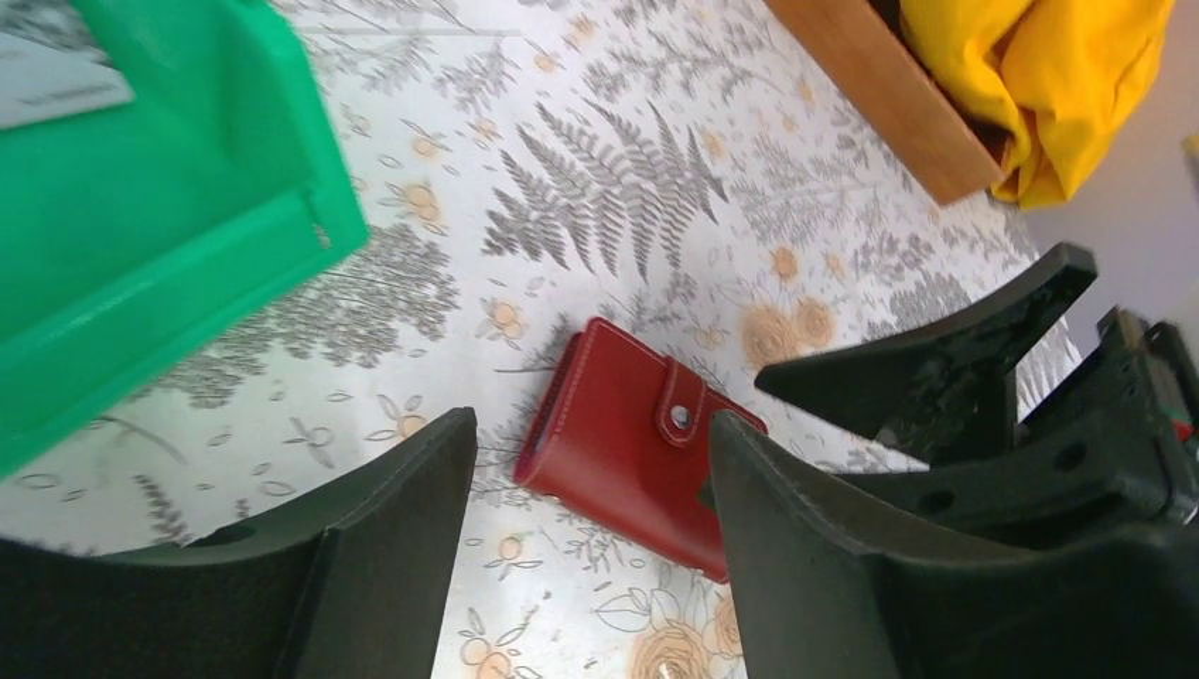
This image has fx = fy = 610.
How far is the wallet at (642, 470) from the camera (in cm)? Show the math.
Actual size ≈ 7.5 cm
Opposite edges: (613, 530), (692, 372)
Size in pixels = √((692 − 613)² + (530 − 372)²) = 177 px
Distance from the camera = focal length × actual size / size in pixels = 610 × 7.5 / 177 = 25.8 cm
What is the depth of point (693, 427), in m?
0.257
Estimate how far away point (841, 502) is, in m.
0.088
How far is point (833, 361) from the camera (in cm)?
24.5
